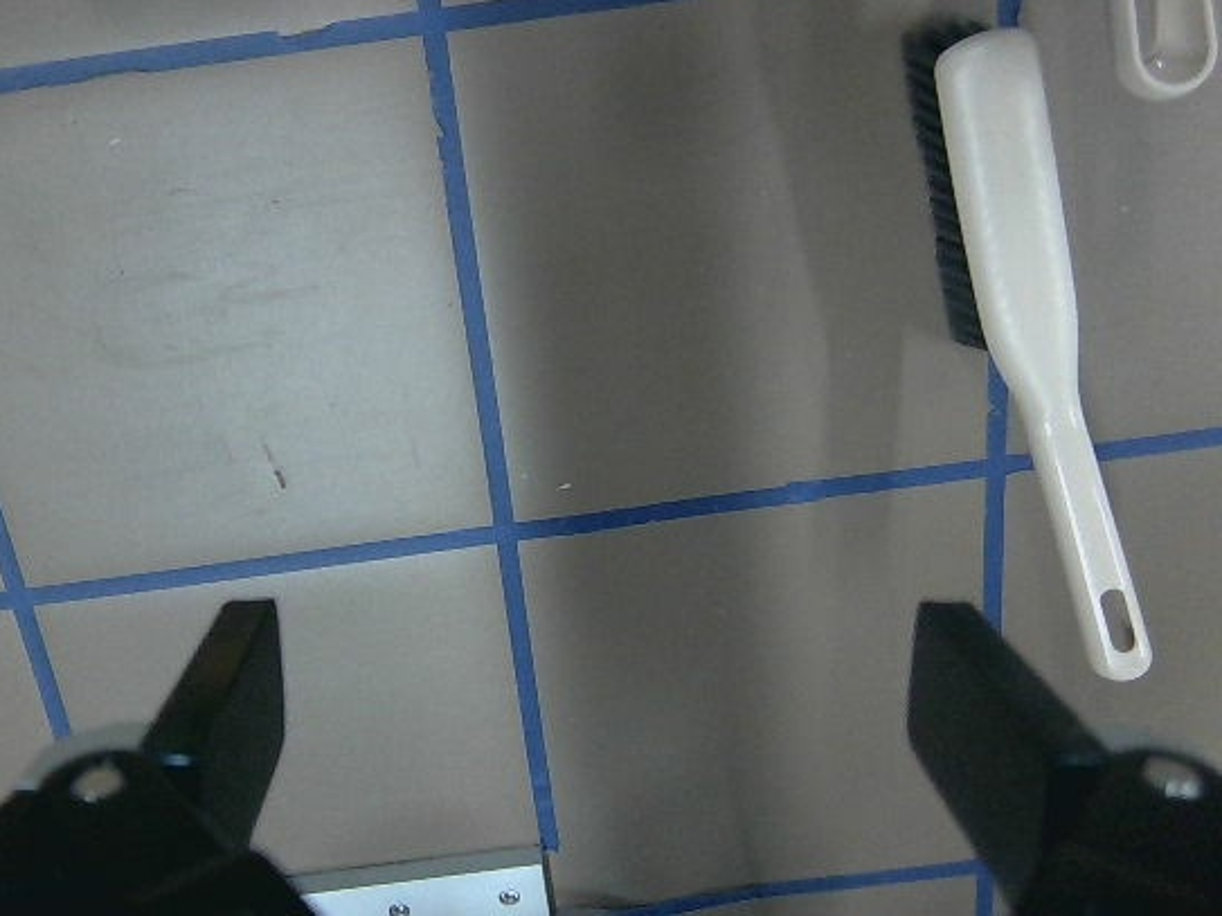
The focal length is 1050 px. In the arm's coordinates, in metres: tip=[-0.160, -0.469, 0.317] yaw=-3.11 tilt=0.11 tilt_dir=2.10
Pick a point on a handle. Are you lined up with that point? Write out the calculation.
Handle: at (1099, 579)
Where the gripper would land: (523, 242)
Error right in the picture ≈ 0.235 m
Error up in the picture ≈ -0.131 m
Picture right, in the arm's axes = (cos(yaw), sin(yaw)) = (cos(-3.11), sin(-3.11)) = (-1.000, -0.032)
Picture up, in the arm's axes = (-sin(yaw), cos(yaw)) = (0.032, -1.000)
Move = error right × picture right + error up × picture up = 0.235 × (-1.000, -0.032) + (-0.131) × (0.032, -1.000) = (-0.239, 0.123) m
New position = tip + move = (-0.160, -0.469) + (-0.239, 0.123) = (-0.399, -0.346) m
Length of the move = √((-0.239)² + 0.123²) = 0.269 m
Lined up (within 0.02 m)? 0.269 ≥ 0.02, so no
